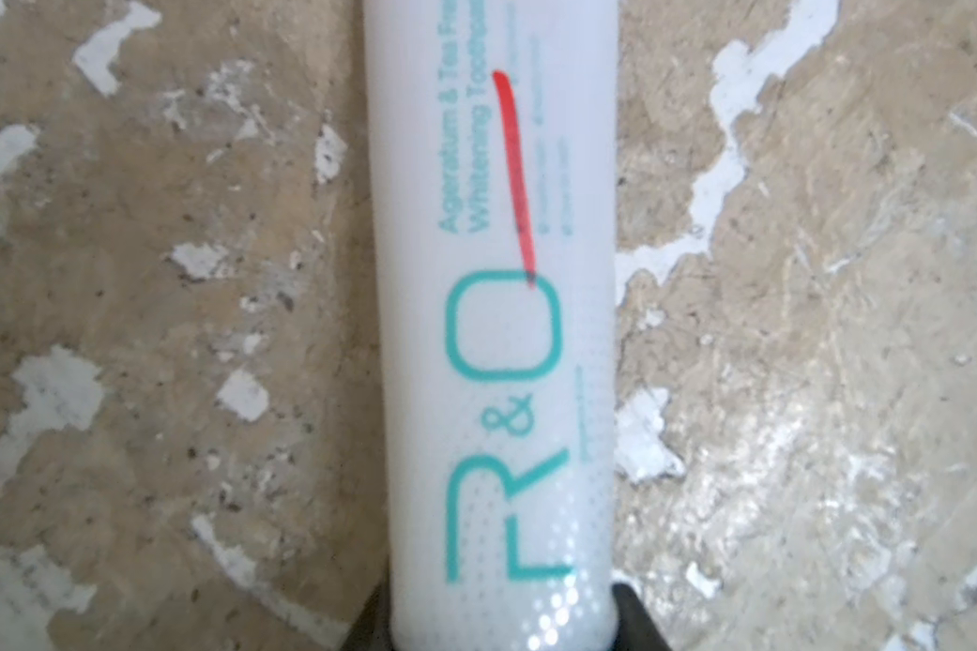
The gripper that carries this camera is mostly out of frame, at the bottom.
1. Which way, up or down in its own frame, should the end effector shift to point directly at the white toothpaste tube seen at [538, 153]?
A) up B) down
A
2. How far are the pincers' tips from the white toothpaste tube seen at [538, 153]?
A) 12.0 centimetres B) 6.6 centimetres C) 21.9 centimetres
B
